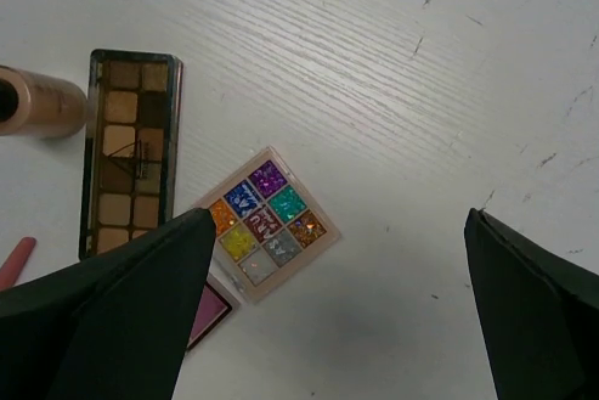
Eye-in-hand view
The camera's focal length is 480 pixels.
Suppose something hits the multicolour palette at pixel x=273, y=227 on the side opposite the brown palette at pixel x=135, y=86. Does the multicolour palette at pixel x=273, y=227 move right or left in the image?
Left
Horizontally speaking, is the multicolour palette at pixel x=273, y=227 between the brown palette at pixel x=135, y=86 and the left edge of the image?
No
With y measured upward from the image's bottom edge, is the y of the beige bottle at pixel x=11, y=100 greater than the y of the multicolour palette at pixel x=273, y=227?
Yes
Which side should I shove the beige bottle at pixel x=11, y=100 from, left or right, so it slides out of the frame across the more distant side edge?
Left
